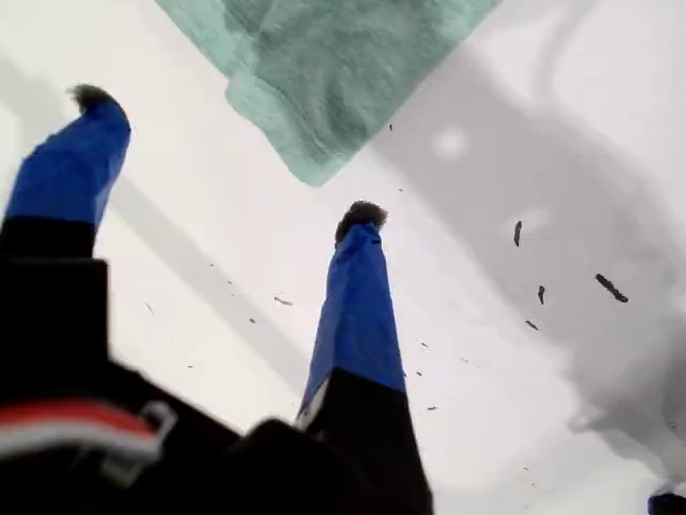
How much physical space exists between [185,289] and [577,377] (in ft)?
0.67

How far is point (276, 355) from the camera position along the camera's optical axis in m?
0.30

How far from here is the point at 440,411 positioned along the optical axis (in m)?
0.26

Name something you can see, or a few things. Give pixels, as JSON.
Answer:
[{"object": "tshirt", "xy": [322, 86]}]

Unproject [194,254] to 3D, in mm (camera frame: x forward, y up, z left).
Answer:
(277, 2, 76)

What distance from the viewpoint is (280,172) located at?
219 mm

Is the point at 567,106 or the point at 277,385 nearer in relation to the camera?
the point at 567,106

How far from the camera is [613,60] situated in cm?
14.6

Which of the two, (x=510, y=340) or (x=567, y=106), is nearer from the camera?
(x=567, y=106)

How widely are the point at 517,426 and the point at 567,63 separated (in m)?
0.17

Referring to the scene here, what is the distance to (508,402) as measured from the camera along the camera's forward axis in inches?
9.49

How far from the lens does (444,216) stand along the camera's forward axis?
0.20 meters

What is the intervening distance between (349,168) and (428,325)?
3.11 inches

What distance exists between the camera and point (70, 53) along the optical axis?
242mm

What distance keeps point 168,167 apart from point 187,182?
0.01m

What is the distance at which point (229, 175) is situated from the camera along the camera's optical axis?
23.3 centimetres

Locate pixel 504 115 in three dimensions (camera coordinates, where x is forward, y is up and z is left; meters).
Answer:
(0.166, 0.045, -0.052)

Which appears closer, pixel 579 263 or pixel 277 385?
pixel 579 263
